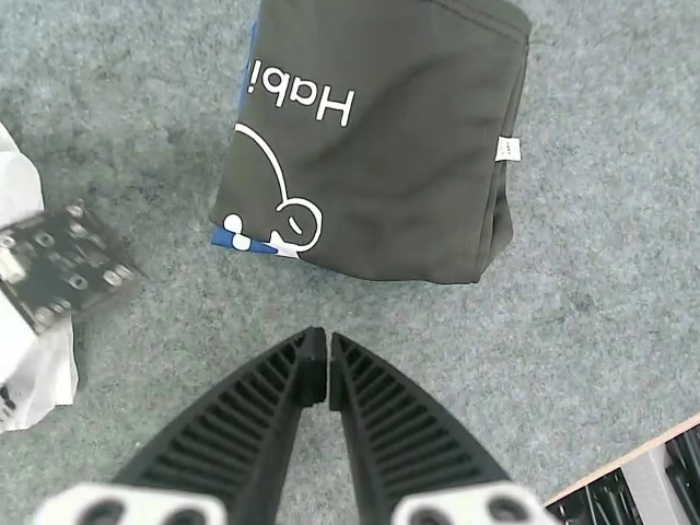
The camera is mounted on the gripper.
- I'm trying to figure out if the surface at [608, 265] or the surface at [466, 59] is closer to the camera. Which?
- The surface at [466, 59]
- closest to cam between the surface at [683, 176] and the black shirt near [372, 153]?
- The black shirt near [372, 153]
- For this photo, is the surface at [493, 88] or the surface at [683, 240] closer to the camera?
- The surface at [493, 88]
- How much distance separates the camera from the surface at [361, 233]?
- 25.9 cm
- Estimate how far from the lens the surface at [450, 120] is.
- 25.8 cm
